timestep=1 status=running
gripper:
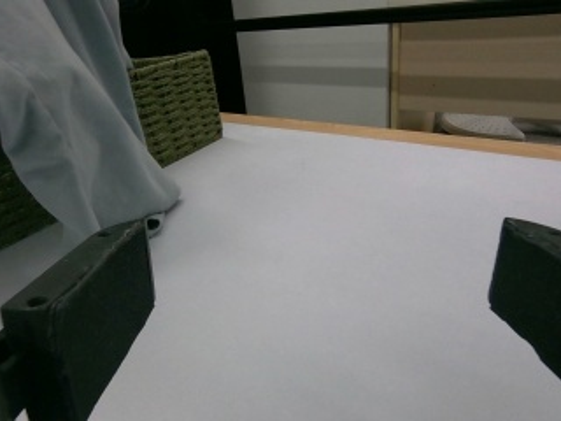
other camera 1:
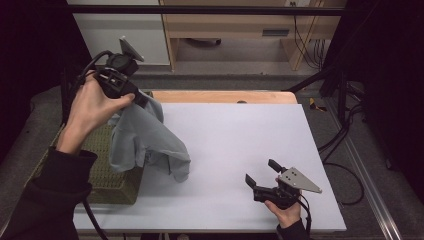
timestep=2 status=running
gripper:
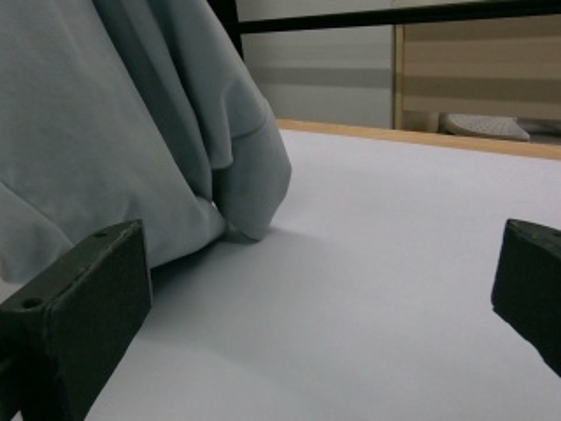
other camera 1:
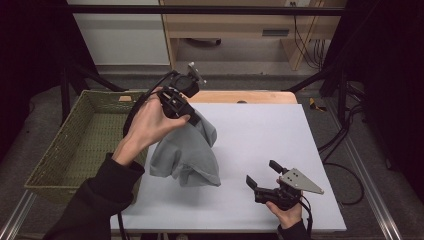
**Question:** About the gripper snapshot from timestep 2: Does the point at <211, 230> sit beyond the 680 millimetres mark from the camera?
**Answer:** No.

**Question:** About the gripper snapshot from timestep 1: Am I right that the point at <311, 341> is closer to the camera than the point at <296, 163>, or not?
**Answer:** Yes.

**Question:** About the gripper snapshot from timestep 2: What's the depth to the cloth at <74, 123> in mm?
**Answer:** 196 millimetres.

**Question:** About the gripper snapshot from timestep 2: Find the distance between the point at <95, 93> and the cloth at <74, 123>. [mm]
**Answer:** 19 millimetres.

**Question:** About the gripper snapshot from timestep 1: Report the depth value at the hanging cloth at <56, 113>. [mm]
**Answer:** 275 millimetres.

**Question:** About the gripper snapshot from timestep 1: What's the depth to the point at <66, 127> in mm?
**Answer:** 280 millimetres.

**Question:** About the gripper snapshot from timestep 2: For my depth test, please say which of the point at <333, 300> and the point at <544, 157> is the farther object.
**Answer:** The point at <544, 157>.

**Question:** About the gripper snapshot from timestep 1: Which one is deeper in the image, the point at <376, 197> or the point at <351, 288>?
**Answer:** The point at <376, 197>.

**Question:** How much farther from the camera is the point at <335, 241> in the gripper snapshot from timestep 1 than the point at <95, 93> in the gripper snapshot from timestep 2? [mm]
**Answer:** 101 millimetres.

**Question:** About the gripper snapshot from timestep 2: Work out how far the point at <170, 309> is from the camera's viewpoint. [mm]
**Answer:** 260 millimetres.

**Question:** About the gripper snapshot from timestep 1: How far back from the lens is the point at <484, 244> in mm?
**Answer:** 274 millimetres.

